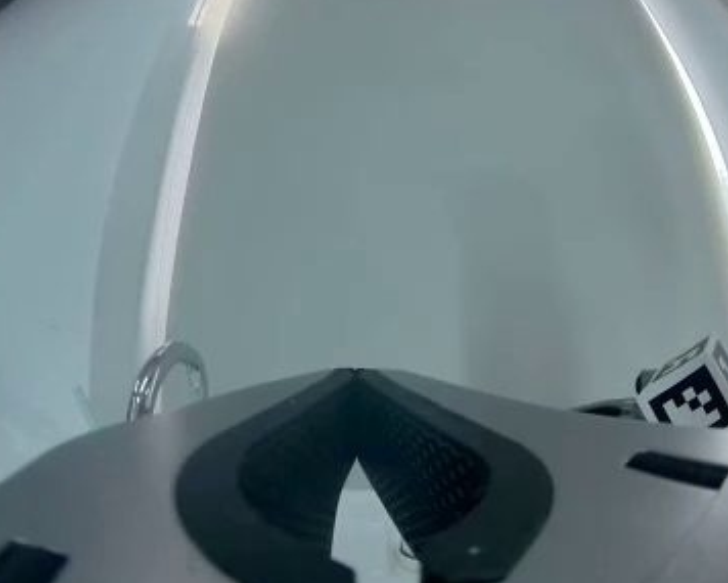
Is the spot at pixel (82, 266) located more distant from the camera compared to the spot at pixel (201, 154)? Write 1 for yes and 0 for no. 0
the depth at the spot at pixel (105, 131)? Looks like 47.0 centimetres.
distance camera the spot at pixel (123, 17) The depth is 50.9 centimetres.
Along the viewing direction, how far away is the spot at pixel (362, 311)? Somewhere near 59.4 centimetres.
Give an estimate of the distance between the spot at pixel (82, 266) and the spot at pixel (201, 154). I'd say 36.8 centimetres.
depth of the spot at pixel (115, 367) The camera is 49.9 centimetres from the spot at pixel (115, 367).
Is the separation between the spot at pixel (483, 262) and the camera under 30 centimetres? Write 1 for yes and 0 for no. 0
